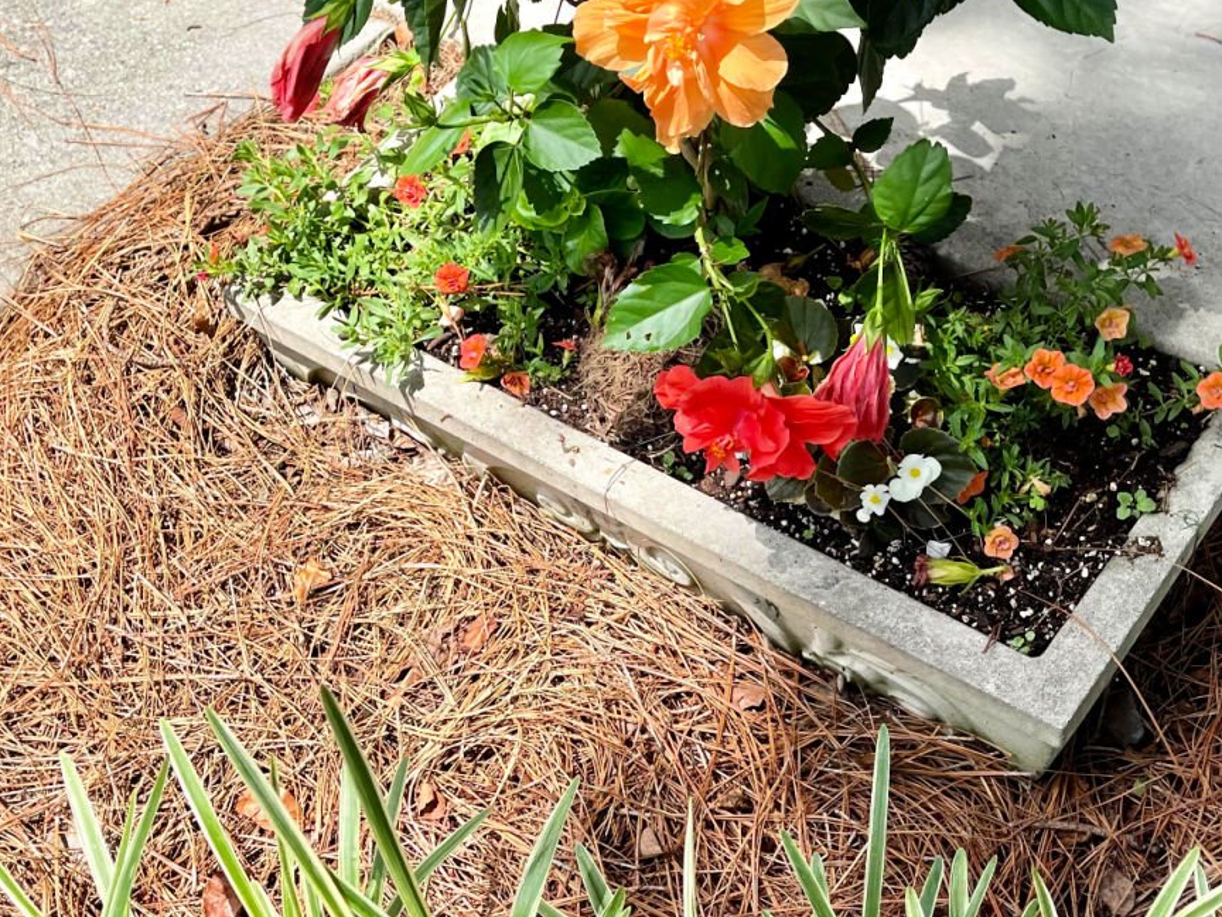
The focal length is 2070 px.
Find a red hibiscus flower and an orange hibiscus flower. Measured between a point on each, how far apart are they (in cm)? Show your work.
Red hibiscus flower: at (754, 423), depth ≈ 130.7 cm
Orange hibiscus flower: at (690, 33), depth ≈ 120.6 cm
Gap in the image plane ≈ 22.8 cm
Depth gap = 130.7 - 120.6 = 10.1 cm
Total distance = sqrt(gap in the image plane^2 + depth gap^2) = sqrt(22.8^2 + 10.1^2) = 24.9 cm
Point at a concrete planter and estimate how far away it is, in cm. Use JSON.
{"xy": [802, 576], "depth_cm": 147.4}
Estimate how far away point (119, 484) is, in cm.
177.6
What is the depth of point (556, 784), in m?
1.553
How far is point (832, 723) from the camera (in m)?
1.546
